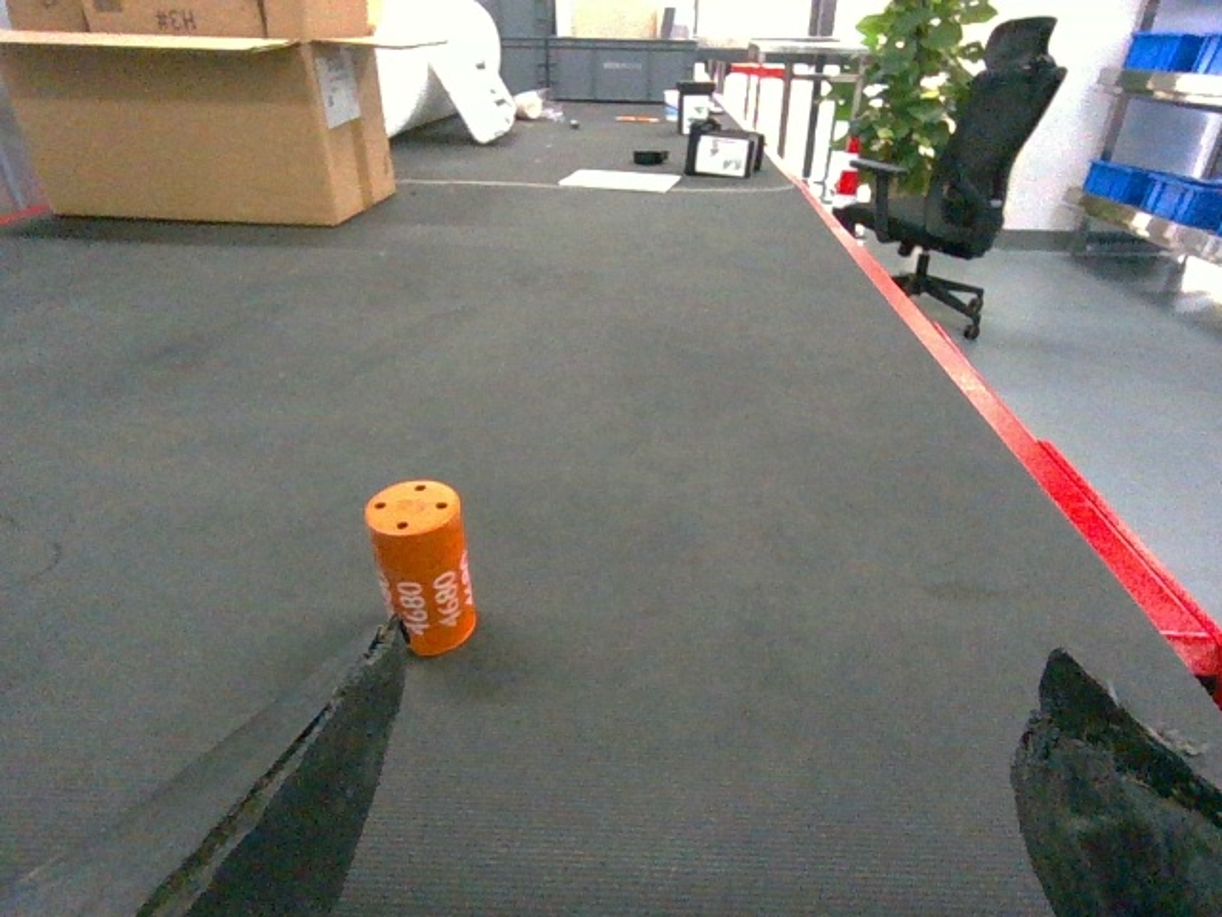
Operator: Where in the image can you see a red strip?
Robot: <1070, 505>
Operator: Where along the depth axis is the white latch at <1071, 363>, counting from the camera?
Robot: Not found.
